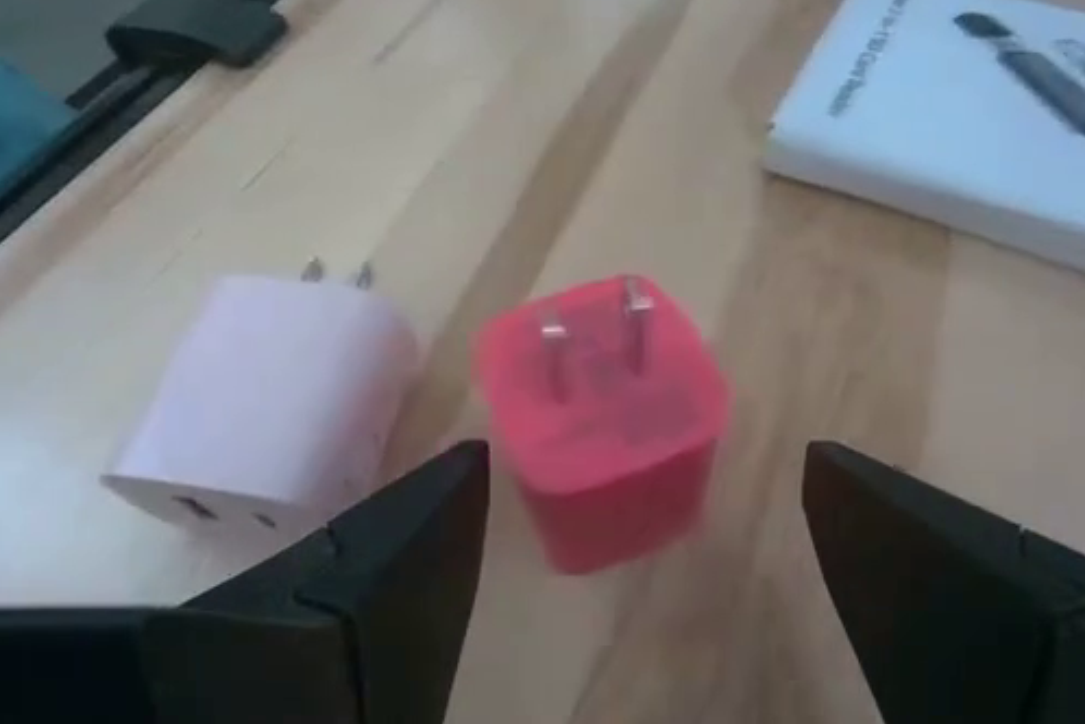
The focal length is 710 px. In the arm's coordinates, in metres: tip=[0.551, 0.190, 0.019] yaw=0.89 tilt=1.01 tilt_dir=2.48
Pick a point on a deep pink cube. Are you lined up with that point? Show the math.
Deep pink cube: pixel (602, 415)
Spot straight below the gripper: (650, 465)
Error right in the picture: about -0.007 m
Error up in the picture: about 0.004 m
Picture right, in the arm's axes = (cos(yaw), sin(yaw)) = (cos(0.89), sin(0.89)) = (0.629, 0.777)
Picture up, in the arm's axes = (-sin(yaw), cos(yaw)) = (-0.777, 0.629)
Move = error right * picture right + error up * picture up = -0.007 * (0.629, 0.777) + 0.004 * (-0.777, 0.629) = (-0.008, -0.003) m
Target = tip + move = (0.551, 0.190) + (-0.008, -0.003) = (0.543, 0.187) m
Length of the move = sqrt((-0.008)^2 + (-0.003)^2) = 0.009 m
Lined up (within 0.02 m)? 0.009 < 0.02, so yes
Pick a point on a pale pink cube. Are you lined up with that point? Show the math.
Pale pink cube: pixel (273, 404)
Spot straight below the gripper: (650, 465)
Error right in the picture: about -0.063 m
Error up in the picture: about 0.013 m
Picture right, in the arm's axes = (cos(yaw), sin(yaw)) = (cos(0.89), sin(0.89)) = (0.629, 0.777)
Picture up, in the arm's axes = (-sin(yaw), cos(yaw)) = (-0.777, 0.629)
Move = error right * picture right + error up * picture up = -0.063 * (0.629, 0.777) + 0.013 * (-0.777, 0.629) = (-0.050, -0.041) m
Target = tip + move = (0.551, 0.190) + (-0.050, -0.041) = (0.501, 0.149) m
Length of the move = sqrt((-0.050)^2 + (-0.041)^2) = 0.065 m
Lined up (within 0.02 m)? 0.065 >= 0.02, so no
